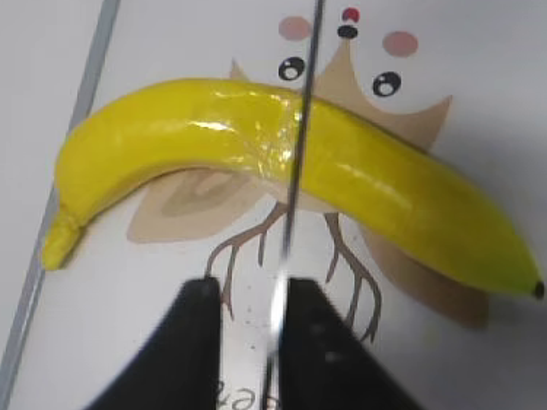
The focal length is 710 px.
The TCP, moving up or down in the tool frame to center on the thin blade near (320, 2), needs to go 2.5 centimetres up.
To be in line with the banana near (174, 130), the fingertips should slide 2.5 centimetres to the left.
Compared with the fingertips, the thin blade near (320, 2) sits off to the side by 3.1 centimetres to the right.
